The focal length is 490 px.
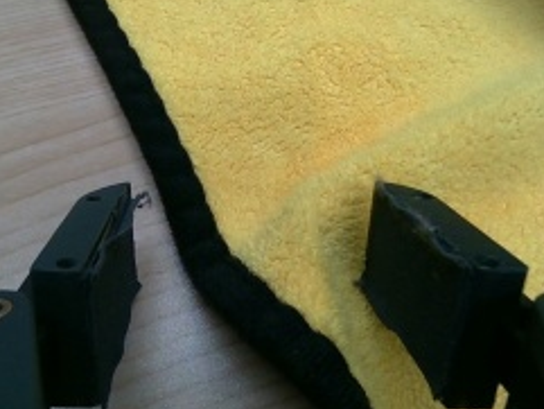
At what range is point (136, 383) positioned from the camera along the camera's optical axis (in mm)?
95

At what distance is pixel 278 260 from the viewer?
0.314 feet

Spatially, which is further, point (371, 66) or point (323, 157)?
point (371, 66)

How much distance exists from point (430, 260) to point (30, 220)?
0.086 meters

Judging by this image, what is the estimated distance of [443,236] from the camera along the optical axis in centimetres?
8.0

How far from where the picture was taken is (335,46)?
0.469 ft

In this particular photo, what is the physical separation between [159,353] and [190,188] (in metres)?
0.035

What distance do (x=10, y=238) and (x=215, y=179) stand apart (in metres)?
0.050

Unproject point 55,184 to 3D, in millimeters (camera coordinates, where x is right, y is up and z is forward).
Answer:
(-53, 5, 114)

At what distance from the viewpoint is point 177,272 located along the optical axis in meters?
0.107

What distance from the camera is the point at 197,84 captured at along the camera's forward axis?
126 mm

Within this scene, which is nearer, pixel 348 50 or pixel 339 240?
pixel 339 240

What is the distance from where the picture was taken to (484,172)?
0.371 ft

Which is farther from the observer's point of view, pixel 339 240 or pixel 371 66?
pixel 371 66

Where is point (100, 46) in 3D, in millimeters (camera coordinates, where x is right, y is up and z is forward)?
(-50, 46, 138)

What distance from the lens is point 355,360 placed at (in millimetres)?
88

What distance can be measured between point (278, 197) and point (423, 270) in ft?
0.111

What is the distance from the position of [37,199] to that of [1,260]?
1.7cm

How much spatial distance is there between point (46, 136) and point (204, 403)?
78 mm

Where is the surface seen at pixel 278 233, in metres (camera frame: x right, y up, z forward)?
(0.001, -0.006, 0.098)

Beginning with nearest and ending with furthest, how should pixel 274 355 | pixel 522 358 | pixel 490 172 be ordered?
pixel 522 358
pixel 274 355
pixel 490 172

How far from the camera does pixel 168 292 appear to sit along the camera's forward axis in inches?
4.13

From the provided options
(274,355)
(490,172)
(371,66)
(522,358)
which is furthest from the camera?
(371,66)
